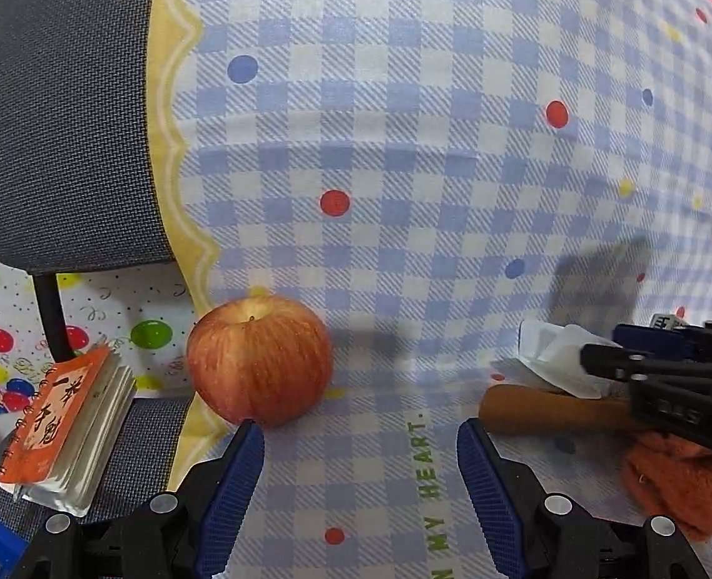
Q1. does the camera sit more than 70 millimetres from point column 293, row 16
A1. Yes.

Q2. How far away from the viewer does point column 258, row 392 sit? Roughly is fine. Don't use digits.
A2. One hundred eighty millimetres.

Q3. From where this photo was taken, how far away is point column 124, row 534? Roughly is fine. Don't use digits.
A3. Fifty-six millimetres.

